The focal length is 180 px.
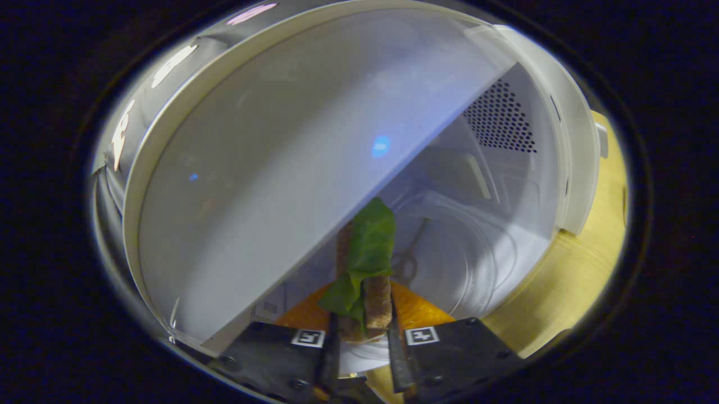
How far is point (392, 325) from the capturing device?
7.1cm

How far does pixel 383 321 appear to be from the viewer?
2.90 inches
